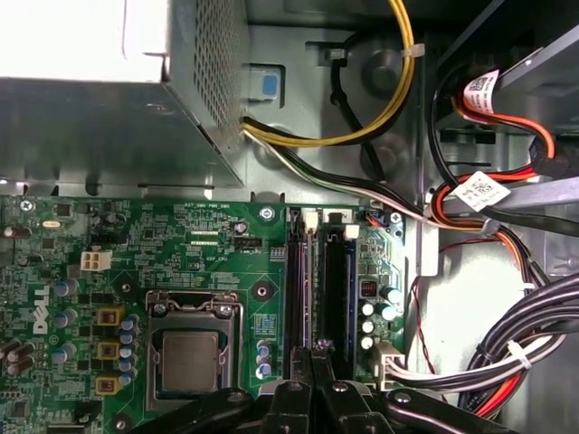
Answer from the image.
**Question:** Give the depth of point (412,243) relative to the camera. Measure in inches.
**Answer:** 8.4 inches

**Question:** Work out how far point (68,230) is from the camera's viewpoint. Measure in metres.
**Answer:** 0.197 metres

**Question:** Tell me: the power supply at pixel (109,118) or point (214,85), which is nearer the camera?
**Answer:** the power supply at pixel (109,118)

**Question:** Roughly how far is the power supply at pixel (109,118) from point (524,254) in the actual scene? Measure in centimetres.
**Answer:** 18.7 centimetres

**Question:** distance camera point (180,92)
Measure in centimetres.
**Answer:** 6.8 centimetres

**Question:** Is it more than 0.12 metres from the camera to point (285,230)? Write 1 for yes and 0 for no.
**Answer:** 1

